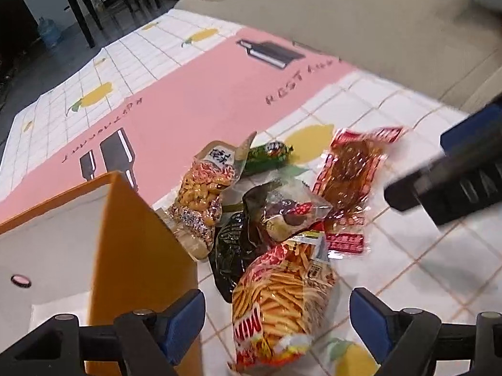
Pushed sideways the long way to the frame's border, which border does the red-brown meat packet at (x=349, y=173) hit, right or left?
left
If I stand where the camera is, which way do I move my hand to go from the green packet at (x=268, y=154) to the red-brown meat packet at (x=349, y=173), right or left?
right
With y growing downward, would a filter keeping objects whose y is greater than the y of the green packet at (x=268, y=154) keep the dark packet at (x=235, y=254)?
yes
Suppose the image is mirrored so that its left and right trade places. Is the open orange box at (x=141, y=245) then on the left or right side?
right
